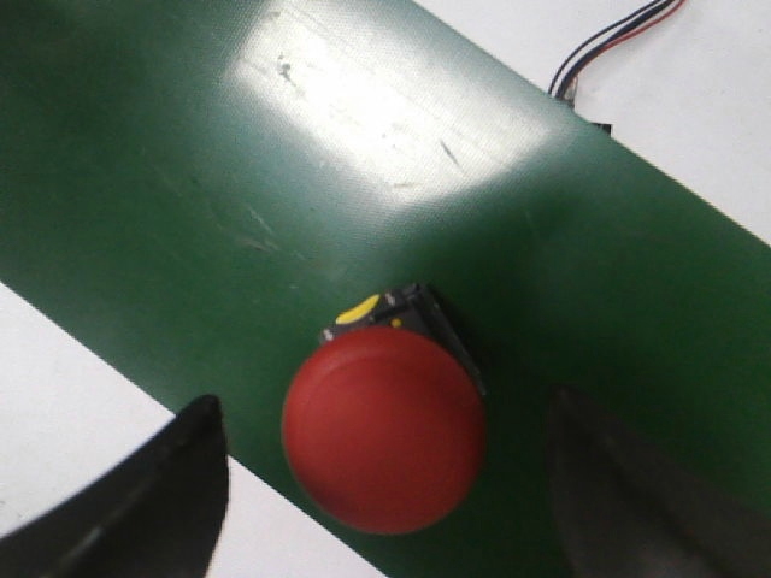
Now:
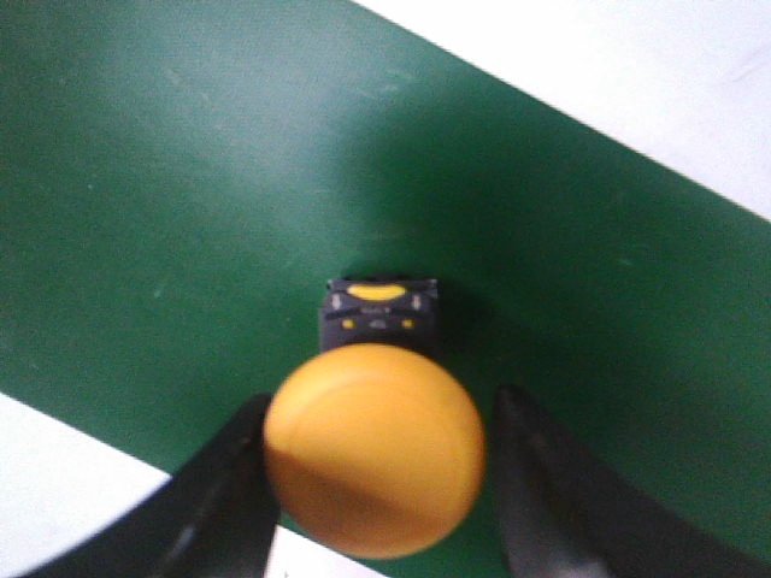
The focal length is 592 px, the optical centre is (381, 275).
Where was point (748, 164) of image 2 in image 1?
out of view
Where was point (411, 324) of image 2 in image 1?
moved
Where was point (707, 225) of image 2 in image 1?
out of view
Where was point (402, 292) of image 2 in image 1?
moved
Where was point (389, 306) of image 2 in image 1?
moved
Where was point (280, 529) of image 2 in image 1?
on the gripper
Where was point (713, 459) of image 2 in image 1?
out of view
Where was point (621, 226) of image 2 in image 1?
out of view
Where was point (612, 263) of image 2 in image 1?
out of view
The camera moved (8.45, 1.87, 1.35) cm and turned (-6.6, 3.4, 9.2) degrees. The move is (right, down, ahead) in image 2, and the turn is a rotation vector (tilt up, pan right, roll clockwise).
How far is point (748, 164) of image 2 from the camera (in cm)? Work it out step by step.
In image 1: out of view, so can't triangulate
Depth by eye ≈ 22.5 cm
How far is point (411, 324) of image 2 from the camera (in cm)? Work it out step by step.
In image 1: it moved, so can't triangulate
Depth by eye ≈ 11.5 cm
